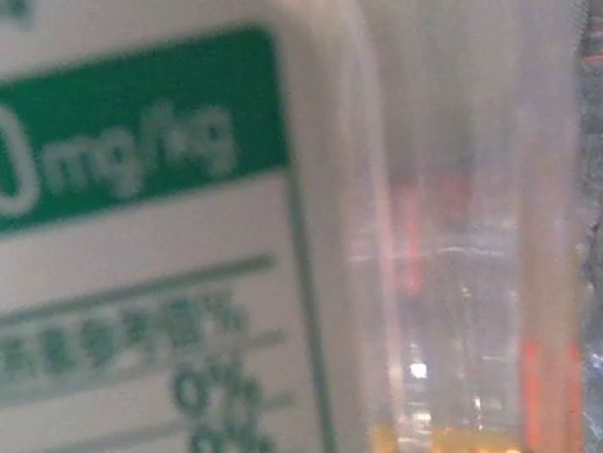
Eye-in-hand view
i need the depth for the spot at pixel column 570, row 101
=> roughly 38.2 cm
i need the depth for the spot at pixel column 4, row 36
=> roughly 4.0 cm
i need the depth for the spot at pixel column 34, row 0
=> roughly 4.0 cm
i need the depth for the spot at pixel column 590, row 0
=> roughly 40.7 cm
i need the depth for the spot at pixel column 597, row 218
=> roughly 35.0 cm
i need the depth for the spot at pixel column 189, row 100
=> roughly 4.3 cm
